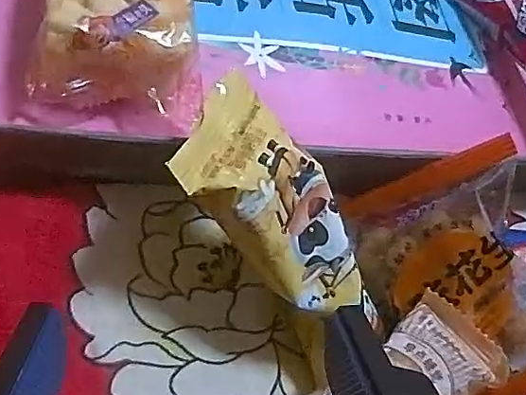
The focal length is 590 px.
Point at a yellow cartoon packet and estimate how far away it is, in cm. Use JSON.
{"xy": [269, 218], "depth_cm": 14.2}
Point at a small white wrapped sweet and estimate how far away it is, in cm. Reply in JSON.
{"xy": [440, 347], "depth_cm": 15.2}
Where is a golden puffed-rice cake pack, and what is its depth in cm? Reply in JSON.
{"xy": [113, 0], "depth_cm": 17.2}
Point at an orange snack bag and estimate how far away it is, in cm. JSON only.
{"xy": [458, 275], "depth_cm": 16.7}
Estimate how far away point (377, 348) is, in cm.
10.0
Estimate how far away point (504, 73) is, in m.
0.258
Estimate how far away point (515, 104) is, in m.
0.251
